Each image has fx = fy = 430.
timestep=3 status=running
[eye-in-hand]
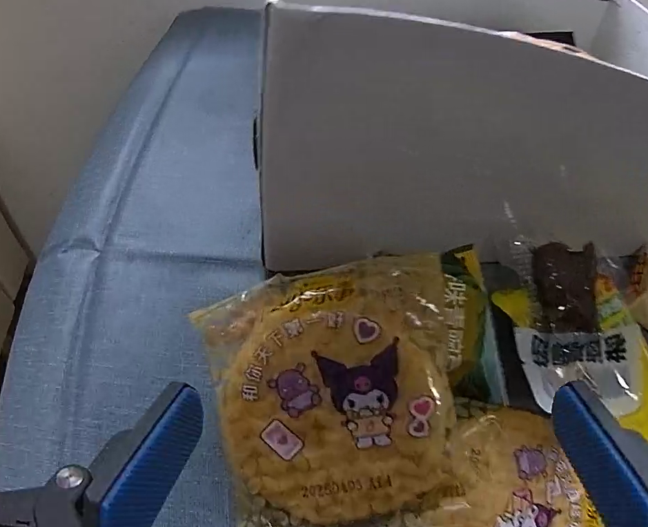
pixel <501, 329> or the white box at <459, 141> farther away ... pixel <501, 329>
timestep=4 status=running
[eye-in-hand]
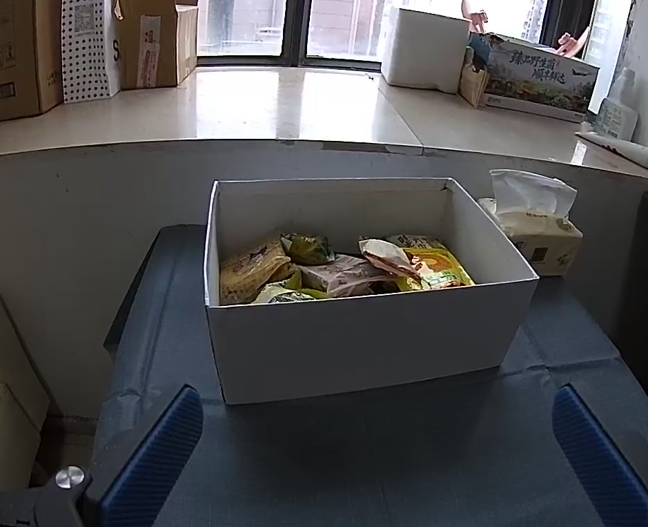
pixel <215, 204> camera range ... 43 cm
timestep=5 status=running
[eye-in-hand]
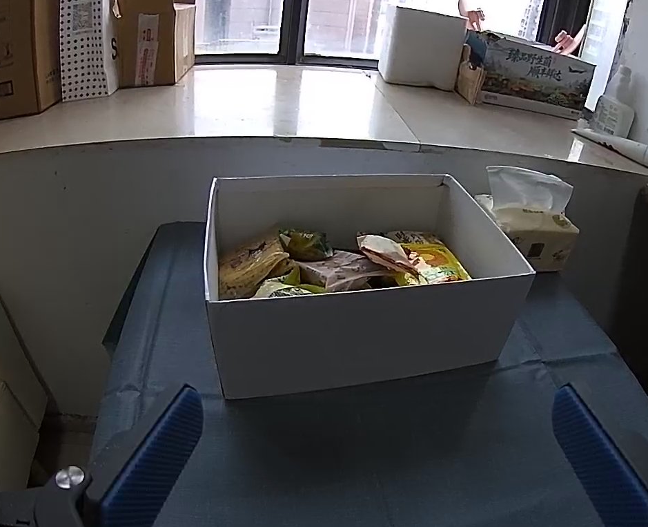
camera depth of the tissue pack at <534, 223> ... 51 cm
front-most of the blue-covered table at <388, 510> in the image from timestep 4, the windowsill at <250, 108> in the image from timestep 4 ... the blue-covered table
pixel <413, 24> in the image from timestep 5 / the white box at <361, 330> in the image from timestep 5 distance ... 73 cm
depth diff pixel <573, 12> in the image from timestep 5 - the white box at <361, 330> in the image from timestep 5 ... 53 cm
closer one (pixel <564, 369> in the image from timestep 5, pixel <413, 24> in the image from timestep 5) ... pixel <564, 369> in the image from timestep 5
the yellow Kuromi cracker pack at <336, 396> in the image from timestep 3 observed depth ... 12 cm
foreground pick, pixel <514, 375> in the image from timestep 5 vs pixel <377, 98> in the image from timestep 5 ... pixel <514, 375> in the image from timestep 5
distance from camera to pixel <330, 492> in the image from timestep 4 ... 30 cm
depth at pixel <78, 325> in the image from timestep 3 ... 16 cm
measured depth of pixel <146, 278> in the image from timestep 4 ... 50 cm
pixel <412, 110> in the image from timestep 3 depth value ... 12 cm
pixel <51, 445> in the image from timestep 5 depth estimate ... 84 cm
